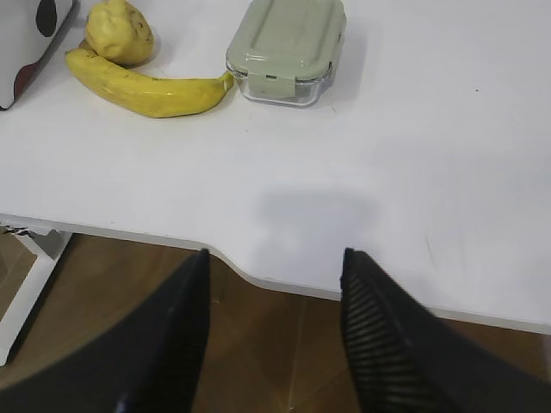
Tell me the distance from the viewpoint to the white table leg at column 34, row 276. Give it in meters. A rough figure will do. It's about 1.15 m away.
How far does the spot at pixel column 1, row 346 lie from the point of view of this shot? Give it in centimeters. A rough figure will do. That's 105 cm.
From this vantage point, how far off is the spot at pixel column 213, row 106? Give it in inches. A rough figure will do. 17 in or so.
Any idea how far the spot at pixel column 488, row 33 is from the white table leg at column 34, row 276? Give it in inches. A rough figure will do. Around 47 in, point to point.
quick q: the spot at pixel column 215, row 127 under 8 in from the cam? No.
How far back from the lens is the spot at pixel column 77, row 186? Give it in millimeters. Around 396 mm.
